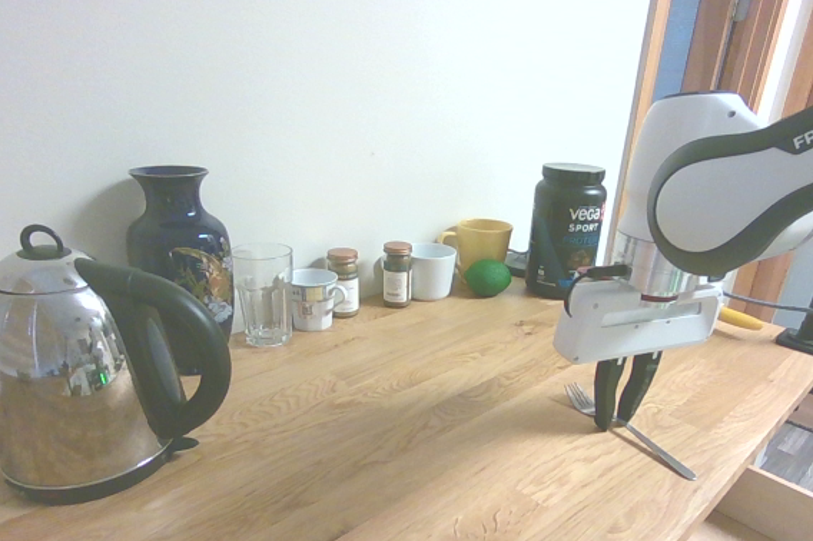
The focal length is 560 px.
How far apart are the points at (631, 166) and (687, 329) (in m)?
0.19
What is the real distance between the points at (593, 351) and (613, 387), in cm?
7.1
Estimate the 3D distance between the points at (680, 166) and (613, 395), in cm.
27.8
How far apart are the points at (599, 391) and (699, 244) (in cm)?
24.6
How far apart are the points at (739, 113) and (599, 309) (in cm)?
20.1
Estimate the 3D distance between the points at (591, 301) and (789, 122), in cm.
21.5
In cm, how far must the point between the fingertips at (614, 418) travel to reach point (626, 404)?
2.4
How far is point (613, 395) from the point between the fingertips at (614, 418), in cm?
4.8
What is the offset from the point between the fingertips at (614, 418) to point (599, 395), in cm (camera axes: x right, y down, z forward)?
-2.7, -2.9, -2.9
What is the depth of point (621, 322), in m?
0.56
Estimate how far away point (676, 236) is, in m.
0.42
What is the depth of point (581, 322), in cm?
53.8
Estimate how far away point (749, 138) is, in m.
0.38
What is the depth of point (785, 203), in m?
0.37
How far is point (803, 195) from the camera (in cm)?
36.0
